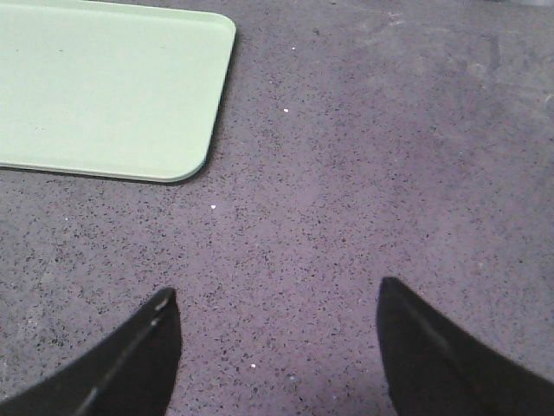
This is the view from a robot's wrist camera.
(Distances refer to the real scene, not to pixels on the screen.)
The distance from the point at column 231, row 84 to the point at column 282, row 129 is 8.7 cm.
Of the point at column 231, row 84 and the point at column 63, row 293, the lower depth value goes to the point at column 63, row 293.
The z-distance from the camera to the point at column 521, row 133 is 44.6 cm.
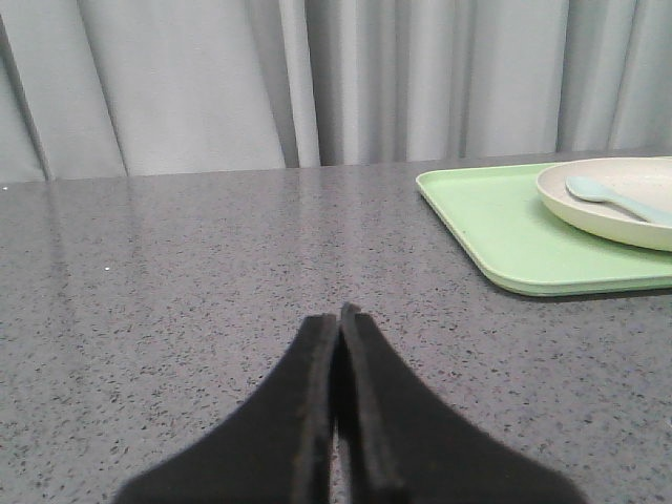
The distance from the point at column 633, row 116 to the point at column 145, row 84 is 58.7 cm.
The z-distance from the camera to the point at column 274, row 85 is 61.5 cm.
